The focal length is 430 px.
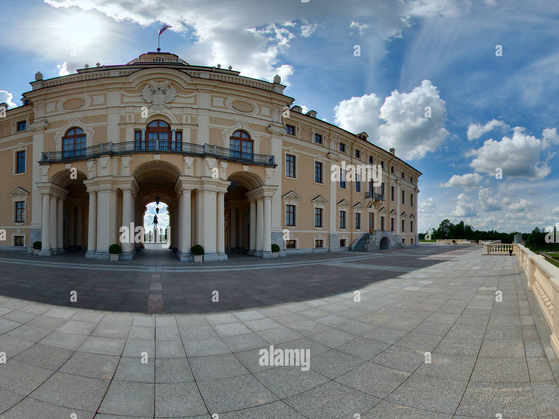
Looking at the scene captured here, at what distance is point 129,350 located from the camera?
5150mm

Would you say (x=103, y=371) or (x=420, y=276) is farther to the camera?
(x=420, y=276)

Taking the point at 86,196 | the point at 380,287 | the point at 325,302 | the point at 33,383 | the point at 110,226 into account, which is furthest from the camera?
the point at 86,196

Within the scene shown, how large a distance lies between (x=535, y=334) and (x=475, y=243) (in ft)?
210

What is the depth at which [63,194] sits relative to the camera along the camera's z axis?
27.9 metres

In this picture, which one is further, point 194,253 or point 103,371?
point 194,253

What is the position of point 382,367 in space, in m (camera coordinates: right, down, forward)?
(1.00, 1.79, 5.36)

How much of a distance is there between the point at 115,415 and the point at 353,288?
8877mm

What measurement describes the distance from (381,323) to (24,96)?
29.6 meters

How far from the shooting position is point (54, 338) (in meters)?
5.27

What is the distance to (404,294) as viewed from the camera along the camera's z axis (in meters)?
11.0

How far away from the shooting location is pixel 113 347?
5179 millimetres

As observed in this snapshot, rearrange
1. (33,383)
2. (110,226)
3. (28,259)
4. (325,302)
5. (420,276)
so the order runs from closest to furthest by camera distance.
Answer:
(33,383)
(325,302)
(420,276)
(28,259)
(110,226)

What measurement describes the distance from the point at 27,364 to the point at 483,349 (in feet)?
18.4

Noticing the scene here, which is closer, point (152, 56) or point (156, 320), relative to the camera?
point (156, 320)

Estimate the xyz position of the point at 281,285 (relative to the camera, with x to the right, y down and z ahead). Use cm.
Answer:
(-21, 211, 1251)

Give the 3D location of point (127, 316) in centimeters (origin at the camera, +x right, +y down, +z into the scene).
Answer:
(-268, 185, 699)

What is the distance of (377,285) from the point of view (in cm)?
1298

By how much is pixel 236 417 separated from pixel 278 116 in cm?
3008

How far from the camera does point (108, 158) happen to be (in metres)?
24.8

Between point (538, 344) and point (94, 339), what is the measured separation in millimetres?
5780

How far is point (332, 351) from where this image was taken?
5.87 meters

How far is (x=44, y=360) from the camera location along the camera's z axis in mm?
4426
